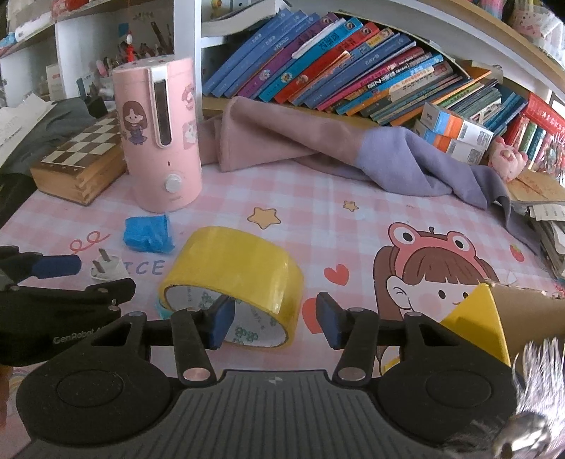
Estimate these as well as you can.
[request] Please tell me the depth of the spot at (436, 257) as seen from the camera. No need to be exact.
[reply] About 27cm.
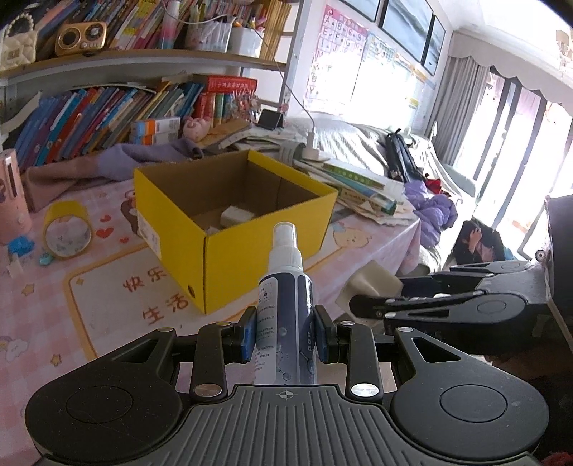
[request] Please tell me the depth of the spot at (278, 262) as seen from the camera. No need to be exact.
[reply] About 15cm.
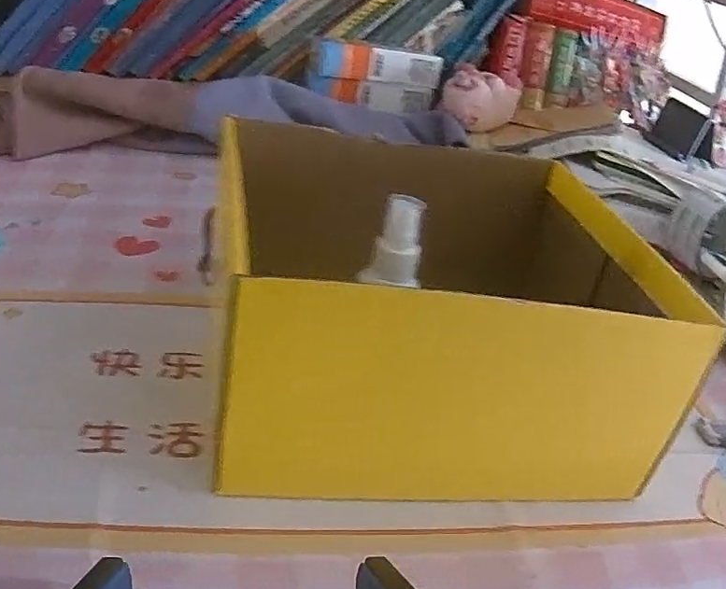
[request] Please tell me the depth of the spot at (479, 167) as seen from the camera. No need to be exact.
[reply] About 48cm.
